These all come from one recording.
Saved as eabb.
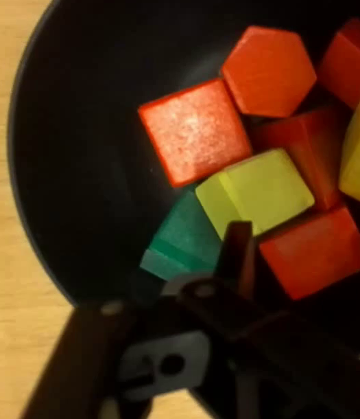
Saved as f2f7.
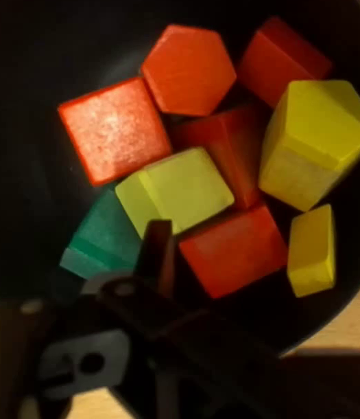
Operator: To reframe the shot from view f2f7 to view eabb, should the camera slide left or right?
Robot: left
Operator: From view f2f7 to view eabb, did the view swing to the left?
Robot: yes
